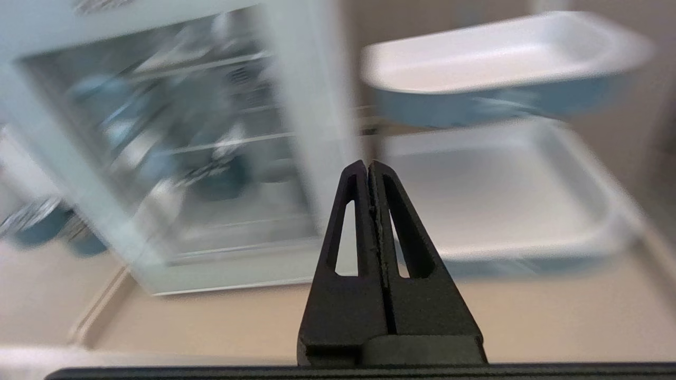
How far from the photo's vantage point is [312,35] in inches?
12.08

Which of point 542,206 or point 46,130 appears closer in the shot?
point 46,130

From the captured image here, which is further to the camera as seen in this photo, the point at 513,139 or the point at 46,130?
the point at 513,139

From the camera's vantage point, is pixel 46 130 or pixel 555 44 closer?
pixel 46 130

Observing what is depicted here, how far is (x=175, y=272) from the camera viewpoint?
529mm

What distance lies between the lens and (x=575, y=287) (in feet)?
1.535

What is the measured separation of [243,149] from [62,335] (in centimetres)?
44.4

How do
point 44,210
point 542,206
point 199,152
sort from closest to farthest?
point 199,152, point 542,206, point 44,210

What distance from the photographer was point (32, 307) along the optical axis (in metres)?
0.603

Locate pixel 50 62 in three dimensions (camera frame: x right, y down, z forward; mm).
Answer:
(-306, -133, 359)

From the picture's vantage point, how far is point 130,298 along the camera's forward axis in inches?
22.90

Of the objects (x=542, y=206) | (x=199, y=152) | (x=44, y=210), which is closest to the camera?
(x=199, y=152)

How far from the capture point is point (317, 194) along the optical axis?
424 mm

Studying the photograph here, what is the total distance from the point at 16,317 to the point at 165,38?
0.594 metres

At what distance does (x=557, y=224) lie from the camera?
55.1 centimetres

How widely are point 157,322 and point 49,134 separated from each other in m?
0.314

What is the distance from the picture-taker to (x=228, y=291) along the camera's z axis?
1.837 ft

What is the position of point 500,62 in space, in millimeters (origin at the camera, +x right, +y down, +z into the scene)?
(258, -206, 554)

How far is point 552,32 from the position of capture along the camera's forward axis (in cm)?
56.8

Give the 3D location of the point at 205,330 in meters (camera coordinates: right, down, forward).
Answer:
(-0.204, 0.212, 0.513)

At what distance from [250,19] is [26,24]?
0.210m

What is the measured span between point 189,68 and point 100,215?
0.247 metres

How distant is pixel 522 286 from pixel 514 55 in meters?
0.367
